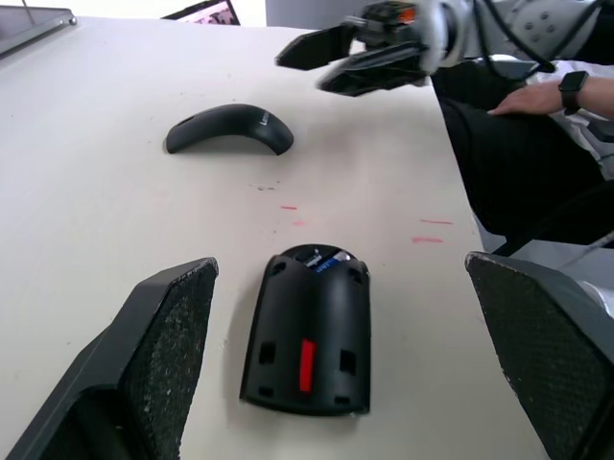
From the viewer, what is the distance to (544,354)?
71 millimetres

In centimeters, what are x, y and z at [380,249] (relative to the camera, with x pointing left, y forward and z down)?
(-4.9, 24.8, 1.3)

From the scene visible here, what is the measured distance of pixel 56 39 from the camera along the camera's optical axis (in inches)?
23.02

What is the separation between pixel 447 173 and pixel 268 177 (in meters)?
0.15

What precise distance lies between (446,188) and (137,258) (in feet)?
0.77

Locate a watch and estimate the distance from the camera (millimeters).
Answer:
(573, 82), 735 millimeters

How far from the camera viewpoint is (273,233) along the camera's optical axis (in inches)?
10.21

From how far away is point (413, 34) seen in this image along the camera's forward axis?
0.28m

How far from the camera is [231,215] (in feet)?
0.90

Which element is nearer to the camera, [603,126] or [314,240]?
[314,240]

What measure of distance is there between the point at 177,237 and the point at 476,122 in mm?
726

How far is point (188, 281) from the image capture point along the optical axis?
0.270ft

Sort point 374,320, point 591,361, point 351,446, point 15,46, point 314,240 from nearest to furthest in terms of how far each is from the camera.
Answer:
point 591,361
point 351,446
point 374,320
point 314,240
point 15,46

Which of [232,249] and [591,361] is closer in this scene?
[591,361]

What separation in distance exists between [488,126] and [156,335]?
857 millimetres

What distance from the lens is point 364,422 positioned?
17.0cm

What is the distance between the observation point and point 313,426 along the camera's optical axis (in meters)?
0.17

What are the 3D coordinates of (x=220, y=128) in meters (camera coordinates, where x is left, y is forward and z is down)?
(0.075, 0.326, -0.088)
